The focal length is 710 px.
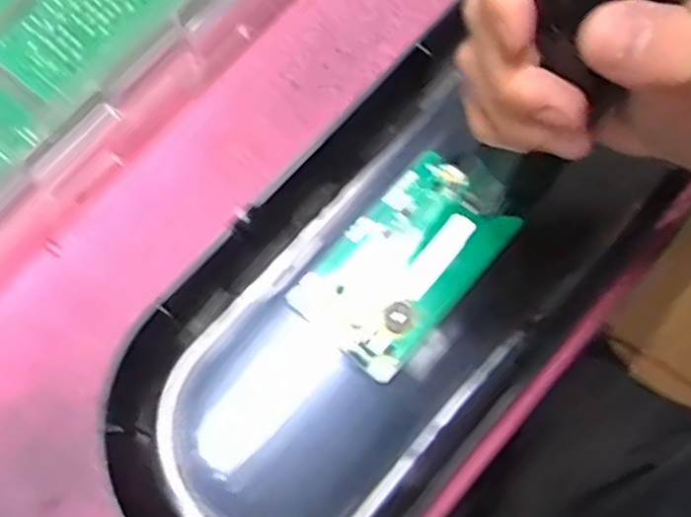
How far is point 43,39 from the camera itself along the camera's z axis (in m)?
0.363

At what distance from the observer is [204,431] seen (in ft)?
1.047

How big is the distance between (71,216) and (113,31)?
9.8 cm

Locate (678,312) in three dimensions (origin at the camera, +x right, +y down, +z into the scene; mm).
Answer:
(327, 53, 699)

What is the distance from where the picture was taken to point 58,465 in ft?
1.074

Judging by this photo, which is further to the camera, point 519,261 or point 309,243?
point 519,261

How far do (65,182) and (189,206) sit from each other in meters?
0.060

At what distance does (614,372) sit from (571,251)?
18.4 cm

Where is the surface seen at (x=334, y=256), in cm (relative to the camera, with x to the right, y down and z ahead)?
(-0.6, -0.1, 34.8)

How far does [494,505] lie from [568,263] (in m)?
0.175

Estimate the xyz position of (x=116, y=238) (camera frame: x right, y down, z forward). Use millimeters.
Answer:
(-114, -10, 356)

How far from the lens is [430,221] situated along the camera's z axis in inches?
13.90

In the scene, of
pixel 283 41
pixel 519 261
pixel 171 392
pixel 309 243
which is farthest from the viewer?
pixel 519 261

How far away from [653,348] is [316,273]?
0.514 m

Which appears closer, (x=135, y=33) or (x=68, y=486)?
(x=68, y=486)

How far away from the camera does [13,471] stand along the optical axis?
325 millimetres

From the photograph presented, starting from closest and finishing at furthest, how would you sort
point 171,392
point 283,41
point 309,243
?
point 171,392
point 309,243
point 283,41

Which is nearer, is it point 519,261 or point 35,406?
point 35,406

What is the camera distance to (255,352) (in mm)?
335

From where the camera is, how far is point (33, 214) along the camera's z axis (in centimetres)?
34.8

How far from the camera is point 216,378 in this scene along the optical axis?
0.328 m

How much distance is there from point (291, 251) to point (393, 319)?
0.062 m

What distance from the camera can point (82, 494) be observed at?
32.3 centimetres
